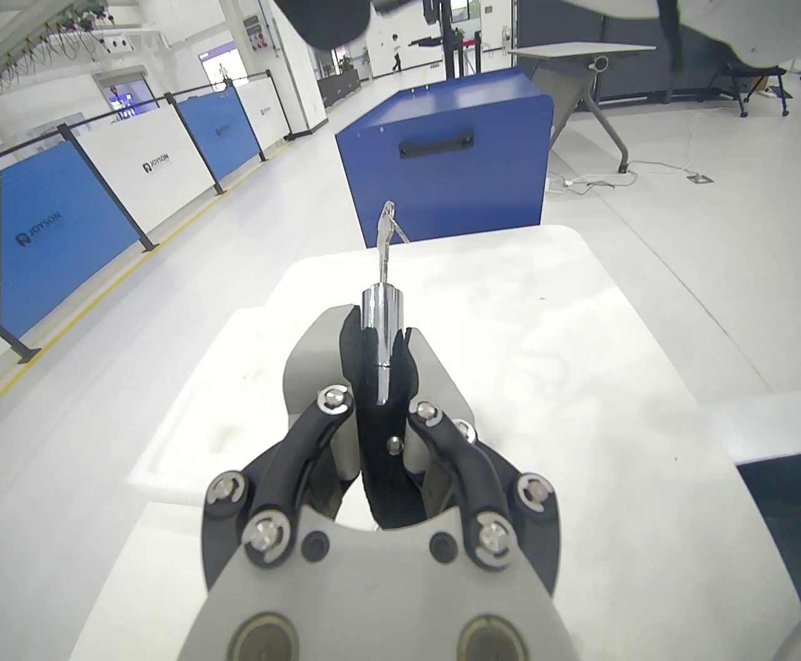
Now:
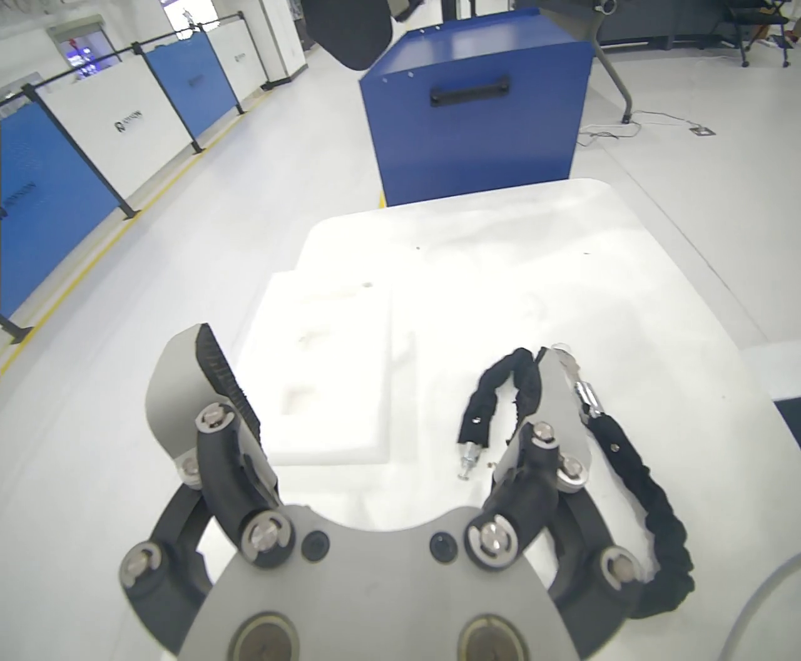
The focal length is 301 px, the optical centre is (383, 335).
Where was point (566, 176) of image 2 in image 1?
[536, 223]
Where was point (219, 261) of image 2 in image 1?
[224, 294]
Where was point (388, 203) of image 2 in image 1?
[366, 245]
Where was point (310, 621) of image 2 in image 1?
on the gripper
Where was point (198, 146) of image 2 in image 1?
[220, 188]
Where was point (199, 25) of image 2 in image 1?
[229, 80]
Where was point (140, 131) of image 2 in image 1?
[166, 172]
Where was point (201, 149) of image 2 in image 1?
[223, 191]
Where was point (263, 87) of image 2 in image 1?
[285, 138]
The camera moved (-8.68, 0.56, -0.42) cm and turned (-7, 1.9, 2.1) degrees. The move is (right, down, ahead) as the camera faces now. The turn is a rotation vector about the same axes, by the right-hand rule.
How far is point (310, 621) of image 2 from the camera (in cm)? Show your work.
In image 1: it moves with the camera, so can't triangulate
Estimated depth ≈ 4.8 cm
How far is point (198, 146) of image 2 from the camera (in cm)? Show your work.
In image 1: (220, 188)
Lens distortion: too large to triangulate
Estimated depth ≈ 360.9 cm
